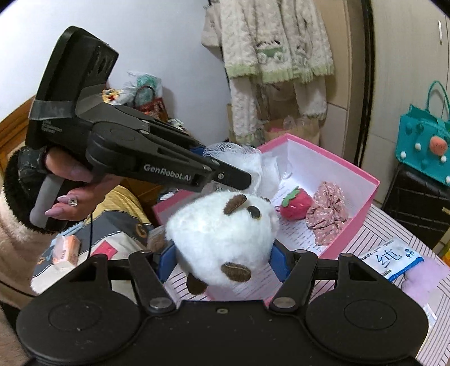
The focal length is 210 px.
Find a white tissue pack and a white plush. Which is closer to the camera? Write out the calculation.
White tissue pack: at (393, 258), depth ≈ 22.4 cm
White plush: at (208, 238), depth ≈ 12.2 cm
Depths: 12.2 < 22.4
Closer: white plush
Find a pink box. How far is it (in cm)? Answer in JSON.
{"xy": [311, 165], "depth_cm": 35.8}
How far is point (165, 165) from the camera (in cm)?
11.9
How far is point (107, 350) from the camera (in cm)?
3.7
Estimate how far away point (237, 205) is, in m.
0.131
